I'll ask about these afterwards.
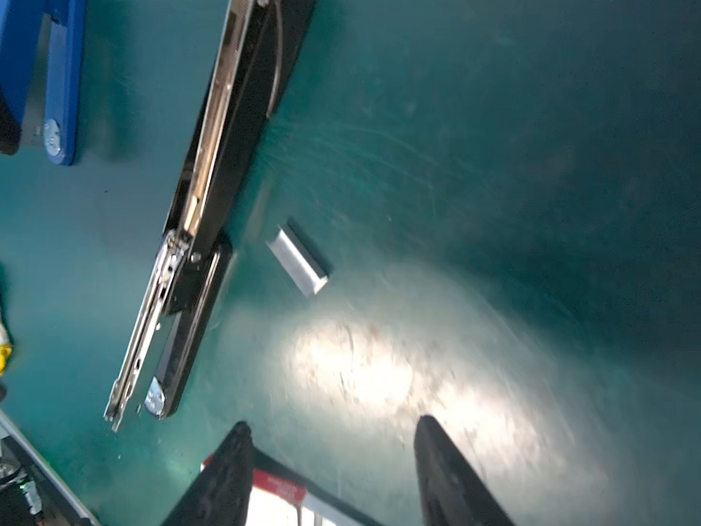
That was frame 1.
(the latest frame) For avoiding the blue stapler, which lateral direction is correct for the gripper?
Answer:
Right.
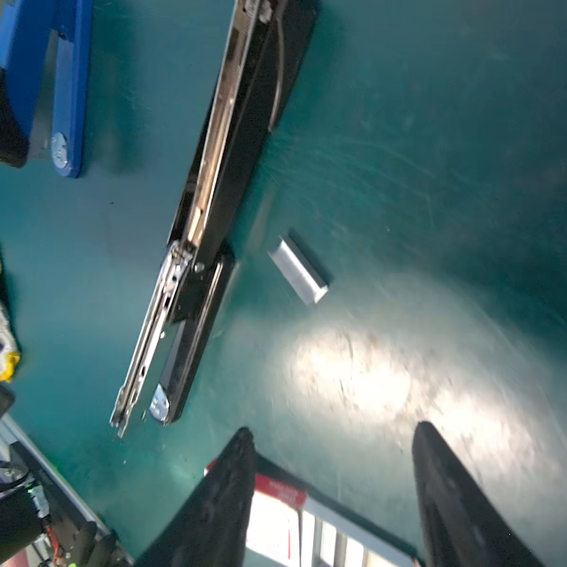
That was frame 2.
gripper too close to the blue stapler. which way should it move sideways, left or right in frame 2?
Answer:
Right.
